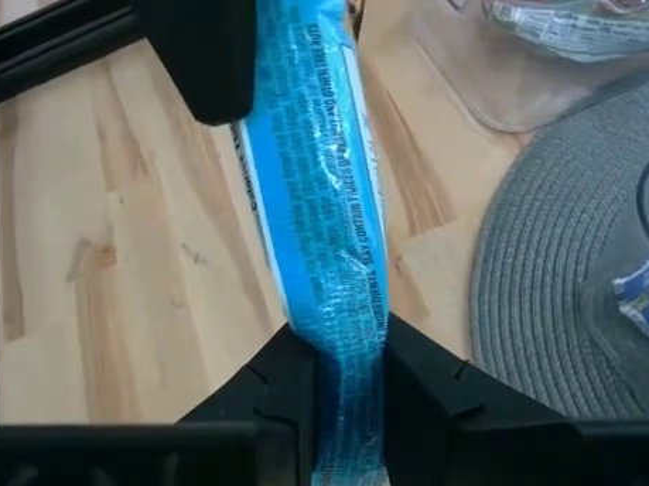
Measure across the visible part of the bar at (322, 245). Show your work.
Physical size ≈ 2.2 cm
Endpoints: (269, 255), (385, 235)
Size in the image = √((385 - 269)² + (255 - 235)²) = 118 px
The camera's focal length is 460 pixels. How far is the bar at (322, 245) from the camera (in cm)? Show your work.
Depth = focal length · physical size / size in the image = 460 · 2.2 / 118 = 8.6 cm
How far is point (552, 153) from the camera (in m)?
0.282
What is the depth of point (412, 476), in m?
0.074
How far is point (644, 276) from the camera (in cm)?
22.4
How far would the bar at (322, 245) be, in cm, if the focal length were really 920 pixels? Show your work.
Depth = focal length · physical size / size in the image = 920 · 2.2 / 118 = 17.2 cm
